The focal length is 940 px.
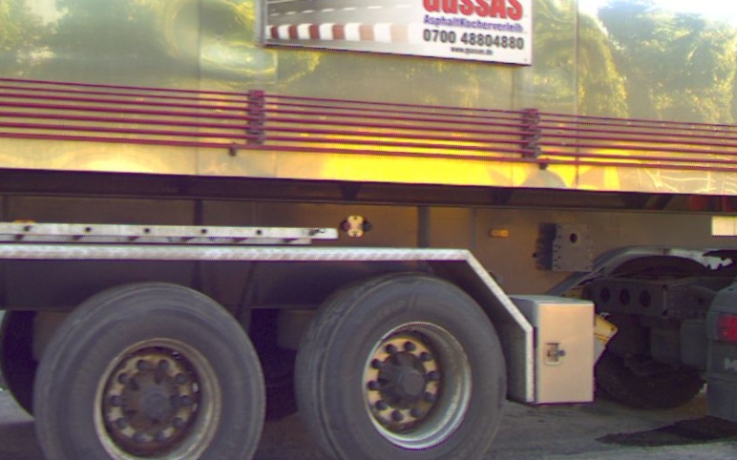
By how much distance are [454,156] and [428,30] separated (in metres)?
0.64

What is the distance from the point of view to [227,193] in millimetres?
5071

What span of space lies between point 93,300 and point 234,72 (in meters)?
1.28

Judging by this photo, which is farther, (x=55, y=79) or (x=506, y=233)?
(x=506, y=233)

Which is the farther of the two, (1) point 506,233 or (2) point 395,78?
(1) point 506,233

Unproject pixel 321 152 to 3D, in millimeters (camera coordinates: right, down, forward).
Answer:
(-240, -370, 4677)

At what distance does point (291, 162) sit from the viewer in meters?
4.64

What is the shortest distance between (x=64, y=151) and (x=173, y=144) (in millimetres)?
511

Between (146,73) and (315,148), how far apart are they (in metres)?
0.92

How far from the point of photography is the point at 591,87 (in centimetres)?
548

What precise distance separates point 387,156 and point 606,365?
3.47 m

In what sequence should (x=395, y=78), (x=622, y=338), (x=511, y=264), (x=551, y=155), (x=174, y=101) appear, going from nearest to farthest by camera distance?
1. (x=174, y=101)
2. (x=395, y=78)
3. (x=551, y=155)
4. (x=511, y=264)
5. (x=622, y=338)

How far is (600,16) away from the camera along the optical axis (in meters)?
5.51

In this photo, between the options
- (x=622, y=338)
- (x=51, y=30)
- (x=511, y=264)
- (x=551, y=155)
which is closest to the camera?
(x=51, y=30)

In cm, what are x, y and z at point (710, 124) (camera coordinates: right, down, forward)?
(189, -59, 577)

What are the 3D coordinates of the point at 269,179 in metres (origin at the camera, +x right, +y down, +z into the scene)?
(-0.55, -0.26, 5.14)

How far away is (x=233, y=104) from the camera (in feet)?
14.7

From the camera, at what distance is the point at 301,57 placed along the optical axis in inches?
184

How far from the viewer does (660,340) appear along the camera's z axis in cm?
686

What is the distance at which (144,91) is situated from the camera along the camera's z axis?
4.27 m

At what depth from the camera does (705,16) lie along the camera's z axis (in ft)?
19.1

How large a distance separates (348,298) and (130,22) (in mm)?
1628

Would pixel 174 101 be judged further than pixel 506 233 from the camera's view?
No
